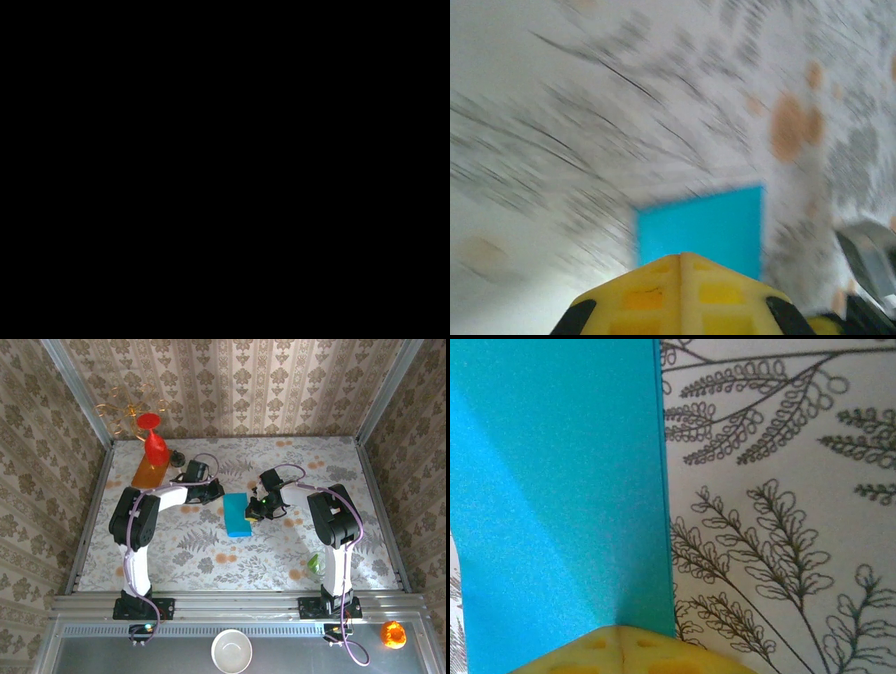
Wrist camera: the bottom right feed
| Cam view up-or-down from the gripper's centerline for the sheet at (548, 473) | up |
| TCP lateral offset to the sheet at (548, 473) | 19 mm left |
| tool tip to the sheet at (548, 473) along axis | 9 mm |
